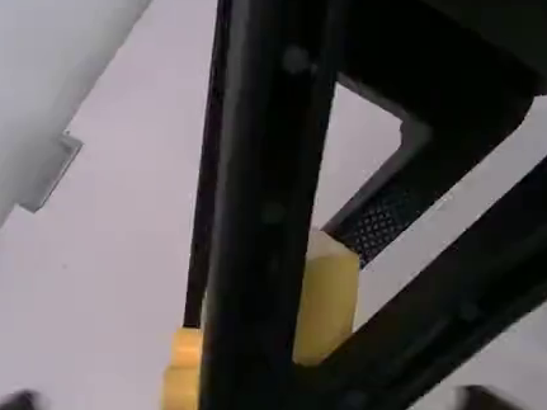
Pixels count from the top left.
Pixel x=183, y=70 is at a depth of 374 mm.
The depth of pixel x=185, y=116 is 350 mm.
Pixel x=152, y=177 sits 336 mm from the camera.
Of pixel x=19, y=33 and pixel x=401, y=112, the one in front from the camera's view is pixel x=401, y=112.
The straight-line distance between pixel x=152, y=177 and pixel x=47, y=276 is 101 mm.
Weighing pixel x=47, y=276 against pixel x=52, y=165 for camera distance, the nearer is pixel x=47, y=276.
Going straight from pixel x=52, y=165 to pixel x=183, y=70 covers 128 mm.
